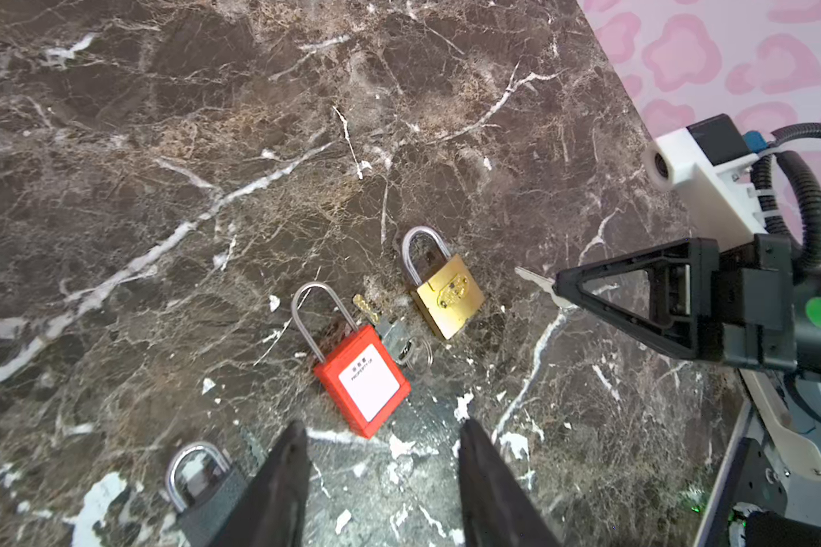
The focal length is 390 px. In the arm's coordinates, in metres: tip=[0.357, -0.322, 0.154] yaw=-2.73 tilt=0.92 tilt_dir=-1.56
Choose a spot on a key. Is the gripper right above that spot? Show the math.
Key: at (536, 278)
Going straight down, the gripper lands at: (259, 405)
Gap right in the image ≈ 0.226 m
Gap up in the image ≈ 0.086 m
Image right, in the arm's axes = (cos(yaw), sin(yaw)) = (cos(-2.73), sin(-2.73)) = (-0.916, -0.400)
Image up, in the arm's axes = (-sin(yaw), cos(yaw)) = (0.400, -0.916)
Move = gap right * image right + gap up * image up = 0.226 * (-0.916, -0.400) + 0.086 * (0.400, -0.916) = (-0.173, -0.169) m
Goal = tip + move = (0.357, -0.322) + (-0.173, -0.169) = (0.184, -0.491) m
Distance to move = sqrt((-0.173)^2 + (-0.169)^2) = 0.242 m
Lined up (within 0.02 m)? 0.242 >= 0.02, so no
